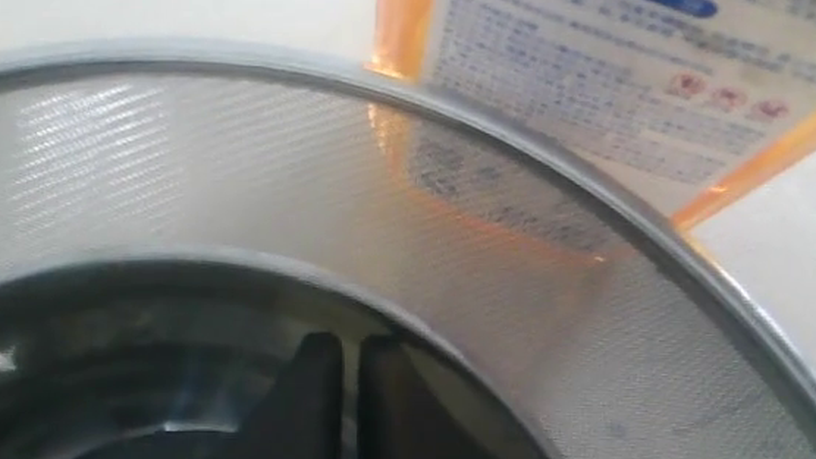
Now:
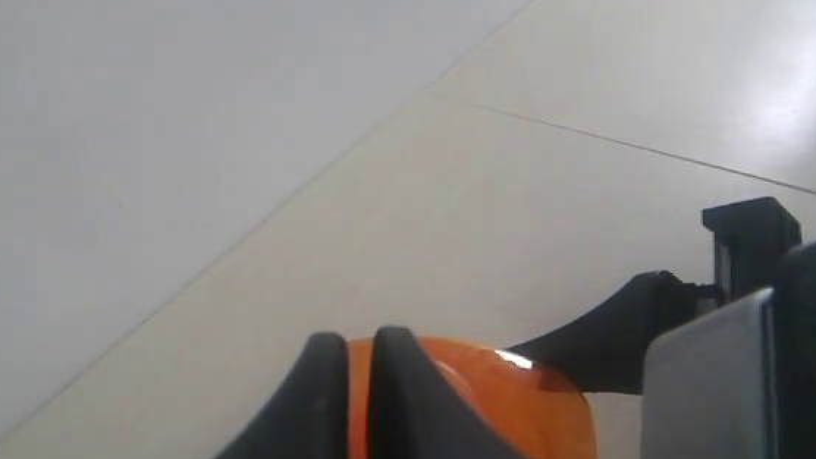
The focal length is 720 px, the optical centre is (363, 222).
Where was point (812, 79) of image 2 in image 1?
out of view
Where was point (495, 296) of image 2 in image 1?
out of view
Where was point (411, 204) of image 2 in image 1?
out of view
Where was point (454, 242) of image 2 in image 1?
out of view
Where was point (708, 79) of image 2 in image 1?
out of view
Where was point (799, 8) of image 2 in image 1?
out of view
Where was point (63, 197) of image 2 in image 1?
out of view
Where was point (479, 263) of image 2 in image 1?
out of view
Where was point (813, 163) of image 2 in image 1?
out of view
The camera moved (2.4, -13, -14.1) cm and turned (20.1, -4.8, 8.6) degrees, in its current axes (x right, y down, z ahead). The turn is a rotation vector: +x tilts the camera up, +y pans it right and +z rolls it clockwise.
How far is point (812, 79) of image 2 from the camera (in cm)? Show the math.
In image 1: out of view, so can't triangulate
Estimated depth ≈ 66.5 cm
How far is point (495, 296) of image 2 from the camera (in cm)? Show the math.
In image 1: out of view, so can't triangulate
Estimated depth ≈ 48.6 cm
